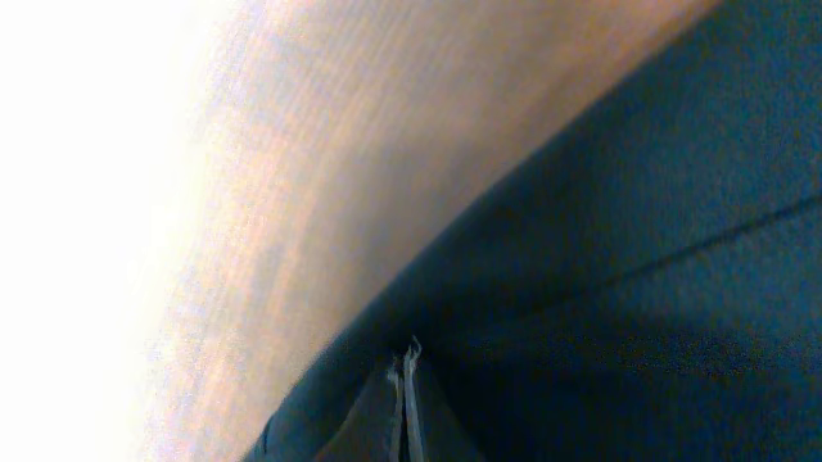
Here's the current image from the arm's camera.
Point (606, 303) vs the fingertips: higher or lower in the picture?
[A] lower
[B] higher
[B]
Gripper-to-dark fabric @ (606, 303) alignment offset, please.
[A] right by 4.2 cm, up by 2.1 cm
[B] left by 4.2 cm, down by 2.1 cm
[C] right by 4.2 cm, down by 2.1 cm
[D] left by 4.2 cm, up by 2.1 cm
[A]
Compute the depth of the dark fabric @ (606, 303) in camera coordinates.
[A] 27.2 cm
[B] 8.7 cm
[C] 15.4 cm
[B]
